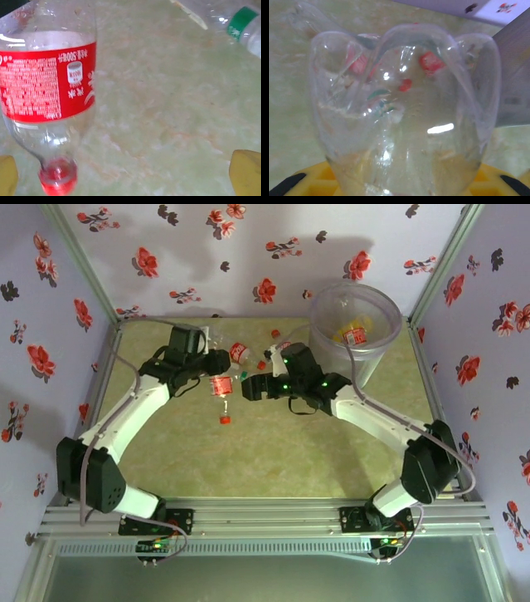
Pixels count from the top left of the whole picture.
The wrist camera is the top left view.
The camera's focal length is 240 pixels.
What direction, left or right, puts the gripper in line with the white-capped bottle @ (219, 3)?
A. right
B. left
A.
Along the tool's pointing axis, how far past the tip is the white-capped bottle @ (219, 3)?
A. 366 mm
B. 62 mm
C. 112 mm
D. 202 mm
D.
